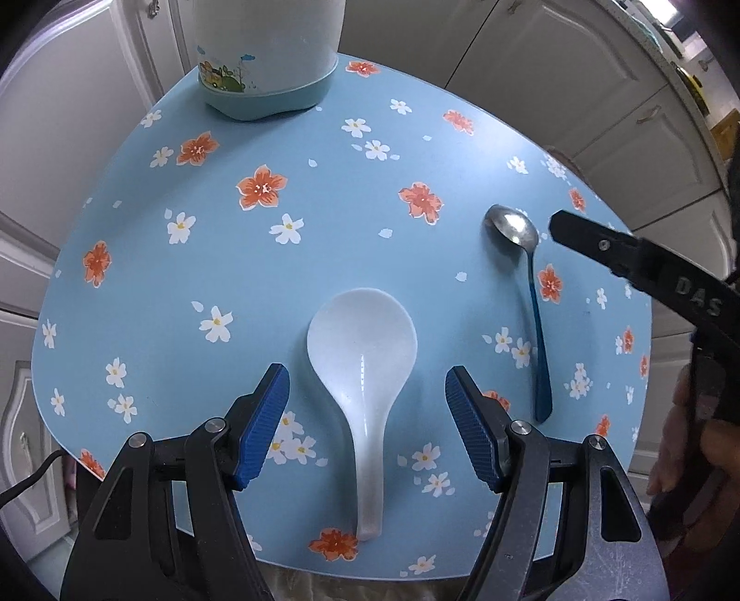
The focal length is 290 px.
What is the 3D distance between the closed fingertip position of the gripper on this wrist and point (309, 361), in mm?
27

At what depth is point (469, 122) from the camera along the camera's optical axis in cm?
18.9

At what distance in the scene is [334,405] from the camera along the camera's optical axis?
12.9 cm

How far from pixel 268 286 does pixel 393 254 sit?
0.219ft

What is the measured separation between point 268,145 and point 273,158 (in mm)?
12

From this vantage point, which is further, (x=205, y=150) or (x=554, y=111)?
(x=554, y=111)

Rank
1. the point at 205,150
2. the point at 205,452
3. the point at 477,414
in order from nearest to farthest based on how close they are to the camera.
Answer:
the point at 205,452 < the point at 477,414 < the point at 205,150

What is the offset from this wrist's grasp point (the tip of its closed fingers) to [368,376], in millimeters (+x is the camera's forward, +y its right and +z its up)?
(-6, 1, 2)

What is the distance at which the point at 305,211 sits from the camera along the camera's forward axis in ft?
0.475

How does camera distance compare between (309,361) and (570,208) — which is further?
(570,208)

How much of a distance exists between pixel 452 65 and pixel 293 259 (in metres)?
0.735

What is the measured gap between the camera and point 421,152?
170 mm

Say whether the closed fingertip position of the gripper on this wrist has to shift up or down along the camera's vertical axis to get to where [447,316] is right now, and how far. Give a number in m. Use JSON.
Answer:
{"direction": "up", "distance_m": 0.027}

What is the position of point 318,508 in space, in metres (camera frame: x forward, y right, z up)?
(0.116, -0.024, -0.105)

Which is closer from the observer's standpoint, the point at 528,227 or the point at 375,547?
the point at 375,547

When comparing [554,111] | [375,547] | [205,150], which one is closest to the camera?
[375,547]

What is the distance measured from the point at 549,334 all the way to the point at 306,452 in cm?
16.8

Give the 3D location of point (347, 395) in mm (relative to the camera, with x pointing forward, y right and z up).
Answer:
(121, -8, -41)

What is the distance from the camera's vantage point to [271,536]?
4.21 inches

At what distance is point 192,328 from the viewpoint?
0.121m

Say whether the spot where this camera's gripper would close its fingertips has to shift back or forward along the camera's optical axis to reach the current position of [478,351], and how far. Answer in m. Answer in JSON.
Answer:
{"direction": "forward", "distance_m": 0.020}

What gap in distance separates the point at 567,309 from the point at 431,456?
0.144 meters

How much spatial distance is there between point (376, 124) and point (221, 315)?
0.508 ft

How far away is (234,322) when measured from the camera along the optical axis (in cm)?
12.7

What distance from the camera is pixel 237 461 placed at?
0.206 feet

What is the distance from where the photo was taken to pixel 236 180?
14.0cm

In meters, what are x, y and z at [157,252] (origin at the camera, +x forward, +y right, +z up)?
(0.123, -0.113, 0.028)
